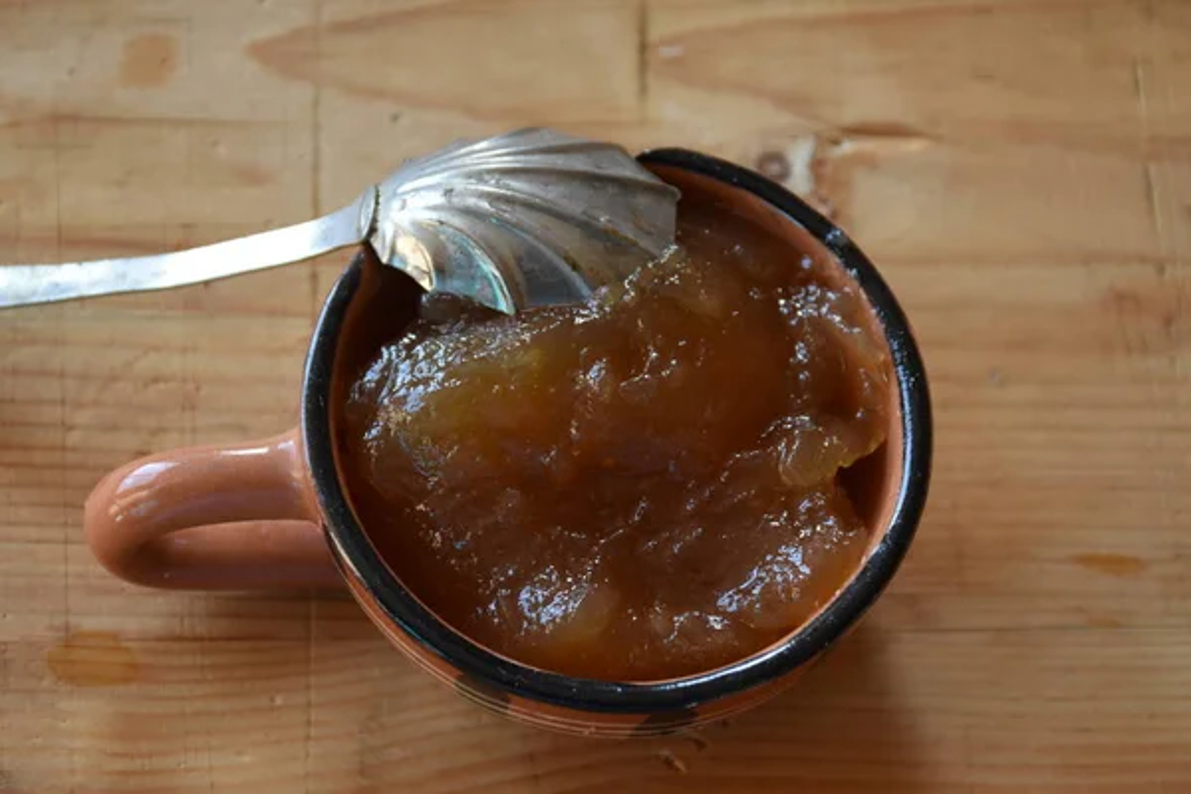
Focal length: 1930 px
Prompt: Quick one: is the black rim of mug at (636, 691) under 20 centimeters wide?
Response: Yep

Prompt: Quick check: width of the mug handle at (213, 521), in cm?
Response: 2.1 centimeters

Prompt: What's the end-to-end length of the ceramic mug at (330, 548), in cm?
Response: 12.4 centimeters

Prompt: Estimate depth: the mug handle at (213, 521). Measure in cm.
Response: 29.0 centimeters

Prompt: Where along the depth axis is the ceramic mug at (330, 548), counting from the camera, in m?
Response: 0.283 meters

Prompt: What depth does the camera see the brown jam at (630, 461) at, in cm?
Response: 28.1 centimeters

